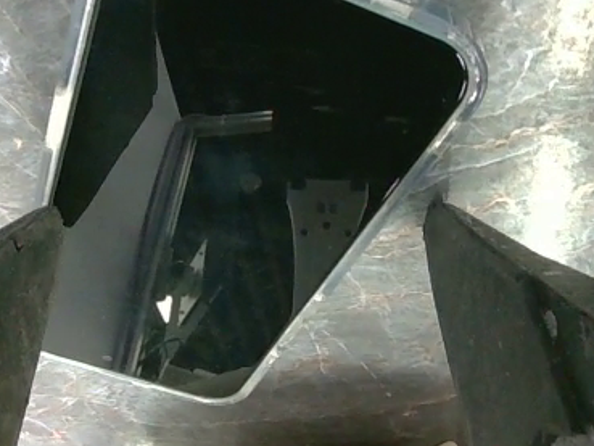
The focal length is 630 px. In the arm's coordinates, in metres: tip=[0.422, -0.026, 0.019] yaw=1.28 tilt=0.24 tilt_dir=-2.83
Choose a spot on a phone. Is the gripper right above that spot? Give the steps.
Phone: at (258, 169)
Spot straight below the gripper: (245, 207)
Offset right in the picture ≈ 0.003 m
Offset up in the picture ≈ 0.012 m
Picture right, in the arm's axes = (cos(yaw), sin(yaw)) = (cos(1.28), sin(1.28)) = (0.287, 0.958)
Picture up, in the arm's axes = (-sin(yaw), cos(yaw)) = (-0.958, 0.287)
Move = offset right * picture right + offset up * picture up = 0.003 * (0.287, 0.958) + 0.012 * (-0.958, 0.287) = (-0.011, 0.006) m
Goal = tip + move = (0.422, -0.026) + (-0.011, 0.006) = (0.411, -0.020) m
Distance to move = sqrt((-0.011)^2 + 0.006^2) = 0.013 m
Lined up (within 0.02 m)? 0.013 < 0.02, so yes
